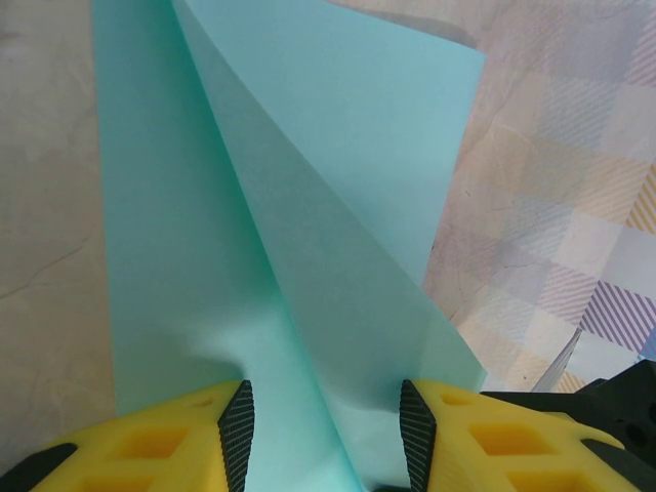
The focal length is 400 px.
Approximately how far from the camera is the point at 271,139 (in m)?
0.068

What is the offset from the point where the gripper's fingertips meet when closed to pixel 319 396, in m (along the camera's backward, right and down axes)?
(-0.026, -0.002, 0.009)

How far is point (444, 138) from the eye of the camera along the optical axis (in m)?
0.111

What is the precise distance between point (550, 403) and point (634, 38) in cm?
20.7

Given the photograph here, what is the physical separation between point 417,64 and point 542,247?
19.4 cm

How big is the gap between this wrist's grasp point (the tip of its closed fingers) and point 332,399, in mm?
10

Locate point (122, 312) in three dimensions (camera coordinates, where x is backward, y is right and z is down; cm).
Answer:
(-6.5, -3.2, 1.0)

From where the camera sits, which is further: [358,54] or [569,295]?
[569,295]

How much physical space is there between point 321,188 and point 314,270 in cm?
1.7

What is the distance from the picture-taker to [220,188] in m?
0.069

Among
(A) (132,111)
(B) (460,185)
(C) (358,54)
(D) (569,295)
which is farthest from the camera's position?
(D) (569,295)

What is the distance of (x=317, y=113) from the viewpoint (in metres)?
0.076

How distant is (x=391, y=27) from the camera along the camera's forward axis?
0.082 metres

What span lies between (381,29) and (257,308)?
0.206ft

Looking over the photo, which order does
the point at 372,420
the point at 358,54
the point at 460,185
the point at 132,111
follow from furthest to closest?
the point at 460,185
the point at 372,420
the point at 358,54
the point at 132,111

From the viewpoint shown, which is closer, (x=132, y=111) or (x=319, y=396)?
(x=132, y=111)

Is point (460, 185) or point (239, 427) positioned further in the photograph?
point (460, 185)

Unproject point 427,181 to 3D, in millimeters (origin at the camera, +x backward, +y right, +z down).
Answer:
(-113, 30, -18)

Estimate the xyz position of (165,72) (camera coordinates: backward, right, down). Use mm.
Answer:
(-55, -22, -24)

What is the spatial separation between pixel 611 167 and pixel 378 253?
0.303 metres

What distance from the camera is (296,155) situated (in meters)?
0.072

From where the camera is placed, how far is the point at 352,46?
0.077 meters

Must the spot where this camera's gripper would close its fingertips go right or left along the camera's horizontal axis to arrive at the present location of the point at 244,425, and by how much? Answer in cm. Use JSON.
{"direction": "left", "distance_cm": 1.7}

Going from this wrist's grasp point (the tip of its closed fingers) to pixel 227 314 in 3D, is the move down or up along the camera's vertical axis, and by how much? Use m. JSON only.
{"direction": "up", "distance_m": 0.022}

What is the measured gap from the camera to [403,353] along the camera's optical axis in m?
0.092

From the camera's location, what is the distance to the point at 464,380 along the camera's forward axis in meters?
0.102

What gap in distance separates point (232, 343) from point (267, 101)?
4.9 cm
